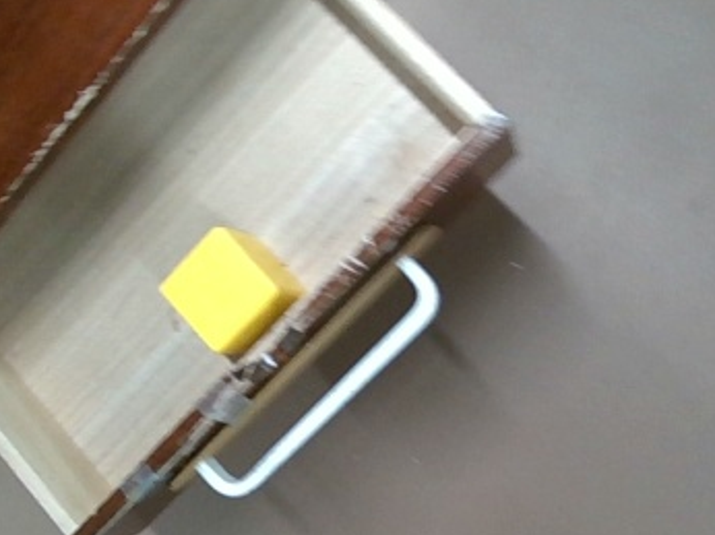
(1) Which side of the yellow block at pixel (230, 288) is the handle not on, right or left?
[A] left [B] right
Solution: A
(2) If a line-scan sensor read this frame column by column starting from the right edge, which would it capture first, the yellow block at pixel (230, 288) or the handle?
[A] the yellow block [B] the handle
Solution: B
